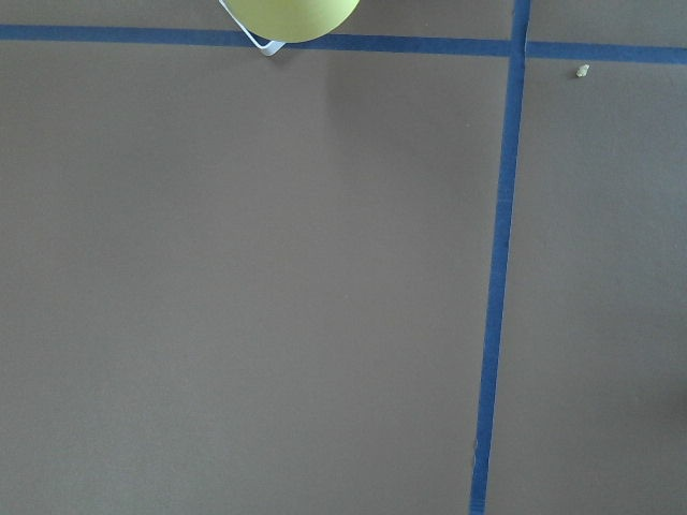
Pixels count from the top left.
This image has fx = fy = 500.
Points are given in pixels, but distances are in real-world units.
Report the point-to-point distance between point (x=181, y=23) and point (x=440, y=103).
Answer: 6.8 in
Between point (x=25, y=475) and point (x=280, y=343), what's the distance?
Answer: 8.3 in
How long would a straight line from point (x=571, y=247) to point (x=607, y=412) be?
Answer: 4.3 in
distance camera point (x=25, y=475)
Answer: 14.0 in
